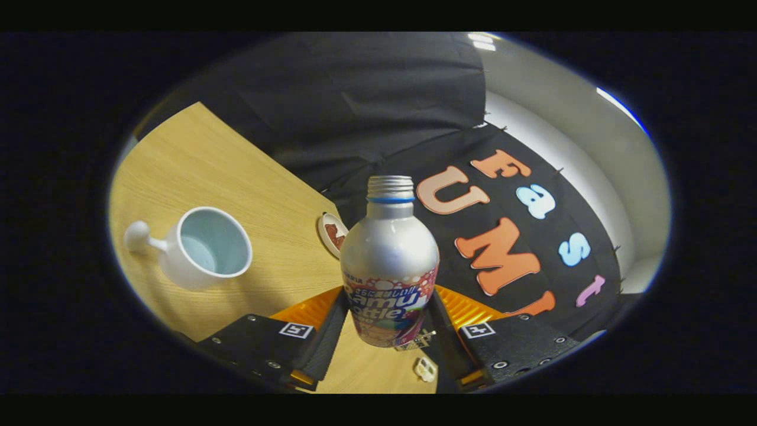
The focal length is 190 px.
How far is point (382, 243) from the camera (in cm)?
10.1
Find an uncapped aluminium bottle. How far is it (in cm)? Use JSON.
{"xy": [390, 254], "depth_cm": 9.9}
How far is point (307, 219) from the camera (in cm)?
49.0
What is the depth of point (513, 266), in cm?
61.7
